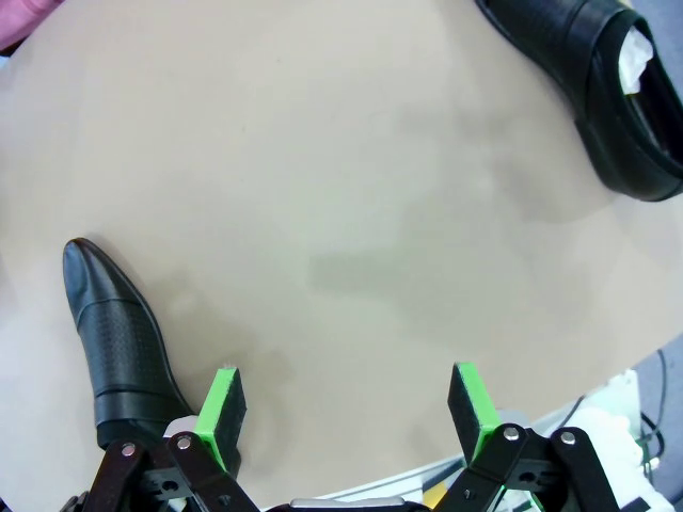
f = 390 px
The estimated distance from the paper-stuffed shoe at column 598, row 84 to point column 27, row 254 is five hundred thirty-five millimetres.
Of the paper-stuffed shoe at column 598, row 84 and point column 514, row 404, the one sitting further away is point column 514, row 404.
The depth of point column 213, row 116 is two hundred eighty-three millimetres.
Measured from the camera, point column 241, row 317 is three hundred fourteen millimetres away.
Relative to the camera, point column 333, row 46 sits at a depth of two hundred sixty-five millimetres.
